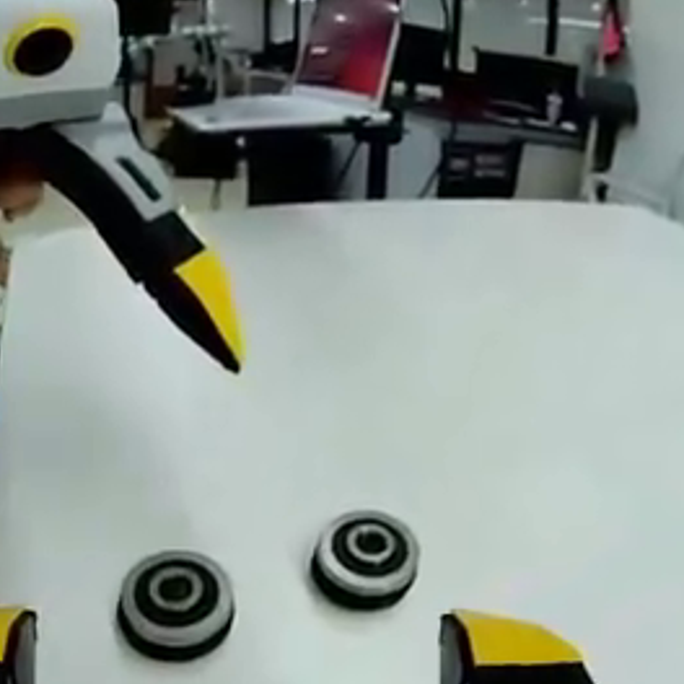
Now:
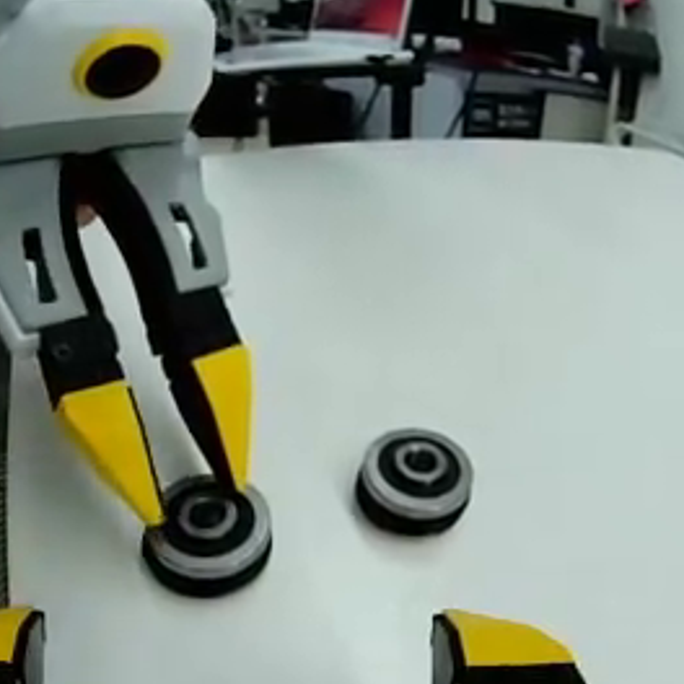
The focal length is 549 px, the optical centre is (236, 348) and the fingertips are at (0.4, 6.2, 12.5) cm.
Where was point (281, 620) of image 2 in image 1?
[243, 683]
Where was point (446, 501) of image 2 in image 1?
[394, 579]
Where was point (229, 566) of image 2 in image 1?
[195, 635]
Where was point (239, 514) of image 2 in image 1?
[204, 589]
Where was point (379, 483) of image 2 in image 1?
[332, 563]
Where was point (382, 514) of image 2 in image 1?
[335, 591]
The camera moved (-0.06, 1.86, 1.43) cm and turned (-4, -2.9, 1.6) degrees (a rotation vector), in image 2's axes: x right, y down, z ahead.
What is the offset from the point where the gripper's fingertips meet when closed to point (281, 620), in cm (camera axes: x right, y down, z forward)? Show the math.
Same point in image 1: (243, 683)
Lens distortion: too large to triangulate
Depth ≈ 16.0 cm
Right of the camera ≈ 1.4 cm
Down from the camera ≈ 8.7 cm
Offset = (right, down, depth) − fingertips = (1.4, 8.7, 16.0) − (0.4, 6.2, 12.5) = (1.0, 2.5, 3.5) cm
Between the fingers? no
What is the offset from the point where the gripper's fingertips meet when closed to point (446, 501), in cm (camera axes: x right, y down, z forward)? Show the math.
Same point in image 1: (394, 579)
Lens distortion: too large to triangulate
Depth ≈ 17.3 cm
Right of the camera ≈ 7.2 cm
Down from the camera ≈ 5.2 cm
Offset = (right, down, depth) − fingertips = (7.2, 5.2, 17.3) − (0.4, 6.2, 12.5) = (6.8, -1.0, 4.8) cm
Between the fingers? no
